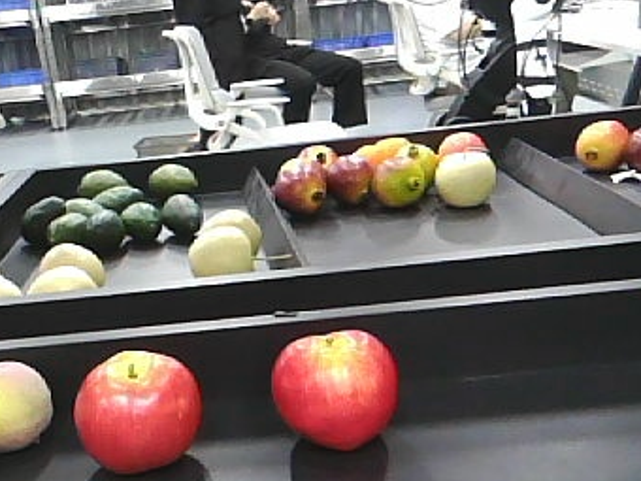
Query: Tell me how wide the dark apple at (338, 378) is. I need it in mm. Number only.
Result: 94
